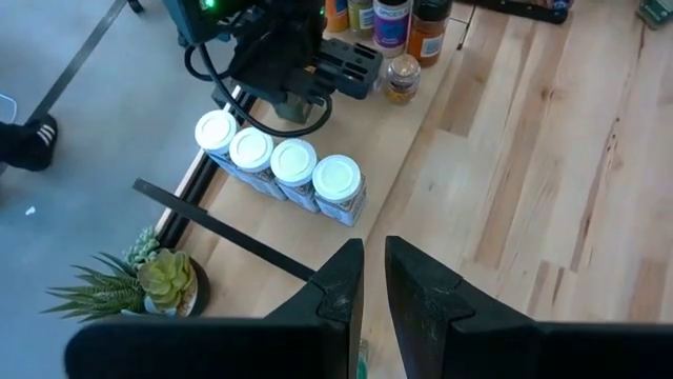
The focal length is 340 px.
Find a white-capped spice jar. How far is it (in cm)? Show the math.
Location: (292, 157)
Endpoints: (276, 176), (312, 175)
Size in pixels = √((312 − 276)² + (176 − 175)²) = 36 px
True size ≈ 3.4 cm
Distance = focal length × true size / size in pixels = 340 × 3.4 / 36 = 32.1 cm
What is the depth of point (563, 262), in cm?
41.3
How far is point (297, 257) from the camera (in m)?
0.405
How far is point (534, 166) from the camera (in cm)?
45.3
